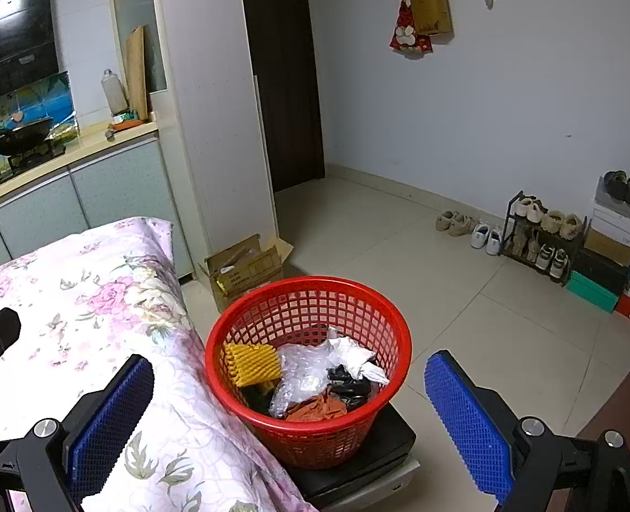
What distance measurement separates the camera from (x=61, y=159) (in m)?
0.953

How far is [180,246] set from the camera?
4.764ft

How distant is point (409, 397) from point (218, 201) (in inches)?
37.12

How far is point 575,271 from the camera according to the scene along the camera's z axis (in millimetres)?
1229

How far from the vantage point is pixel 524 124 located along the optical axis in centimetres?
137.9

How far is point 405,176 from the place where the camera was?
7.023 ft

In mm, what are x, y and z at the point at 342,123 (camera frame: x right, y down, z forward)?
(212, -961, 2330)

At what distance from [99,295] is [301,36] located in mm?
2308

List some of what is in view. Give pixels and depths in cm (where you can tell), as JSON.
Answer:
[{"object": "red mesh basket", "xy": [309, 431]}, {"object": "cardboard box", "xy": [246, 269], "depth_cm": 120.5}, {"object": "shoe rack", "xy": [540, 238], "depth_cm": 137.3}]

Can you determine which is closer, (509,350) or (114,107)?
(509,350)

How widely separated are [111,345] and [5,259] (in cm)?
113.7

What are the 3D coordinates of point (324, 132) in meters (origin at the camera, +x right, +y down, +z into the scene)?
(0.084, -0.953, 2.509)

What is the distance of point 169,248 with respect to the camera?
57.9 centimetres

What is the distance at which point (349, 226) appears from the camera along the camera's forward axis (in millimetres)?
1912

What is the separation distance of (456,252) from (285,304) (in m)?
1.417

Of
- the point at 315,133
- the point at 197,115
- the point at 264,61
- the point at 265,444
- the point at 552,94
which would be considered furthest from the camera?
the point at 315,133

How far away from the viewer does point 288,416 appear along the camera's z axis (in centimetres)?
34.0

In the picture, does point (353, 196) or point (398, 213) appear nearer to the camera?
point (398, 213)
